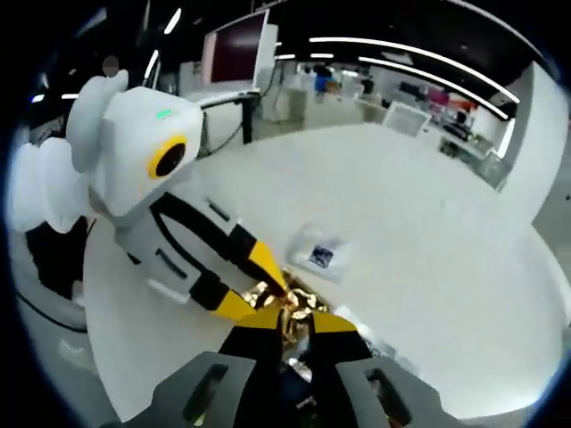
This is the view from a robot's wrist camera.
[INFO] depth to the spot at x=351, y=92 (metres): 2.193
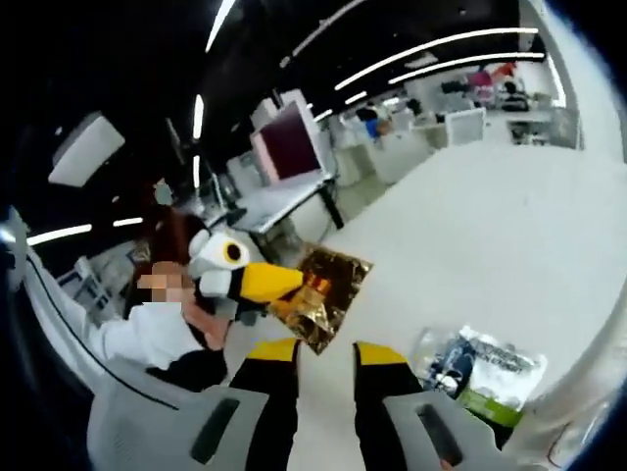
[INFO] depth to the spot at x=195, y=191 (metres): 3.201
